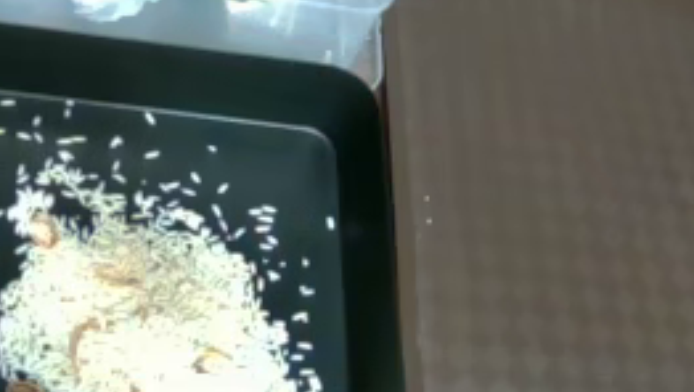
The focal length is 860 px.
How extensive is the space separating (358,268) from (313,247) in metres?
0.024

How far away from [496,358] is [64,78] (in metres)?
0.241

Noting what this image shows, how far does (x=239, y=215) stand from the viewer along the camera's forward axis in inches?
15.86

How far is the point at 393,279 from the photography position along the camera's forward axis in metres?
0.374

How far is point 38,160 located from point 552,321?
0.836 ft

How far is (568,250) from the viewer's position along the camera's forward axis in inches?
17.76

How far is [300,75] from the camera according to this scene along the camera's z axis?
411 millimetres

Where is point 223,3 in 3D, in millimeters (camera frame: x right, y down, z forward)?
(-56, -86, 378)

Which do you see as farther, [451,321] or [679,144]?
[679,144]

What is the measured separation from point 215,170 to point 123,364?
109 mm

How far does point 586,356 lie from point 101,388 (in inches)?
8.93

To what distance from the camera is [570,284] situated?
0.441m

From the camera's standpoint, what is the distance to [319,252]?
40.8 cm

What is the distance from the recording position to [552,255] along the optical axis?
44.7 centimetres

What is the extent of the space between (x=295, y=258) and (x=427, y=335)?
70 millimetres

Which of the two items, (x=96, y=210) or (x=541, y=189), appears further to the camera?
(x=541, y=189)

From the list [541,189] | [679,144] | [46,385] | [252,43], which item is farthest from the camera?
[679,144]

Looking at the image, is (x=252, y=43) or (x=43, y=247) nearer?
(x=43, y=247)

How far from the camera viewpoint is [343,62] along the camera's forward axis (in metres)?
0.428

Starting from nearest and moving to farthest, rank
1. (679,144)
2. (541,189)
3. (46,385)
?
1. (46,385)
2. (541,189)
3. (679,144)

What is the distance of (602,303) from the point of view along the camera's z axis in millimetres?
441

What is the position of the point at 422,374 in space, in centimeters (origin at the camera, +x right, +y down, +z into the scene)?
(3.2, 8.0, 39.4)

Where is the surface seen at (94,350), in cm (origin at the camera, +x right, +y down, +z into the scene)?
(-10.4, 6.4, 34.4)
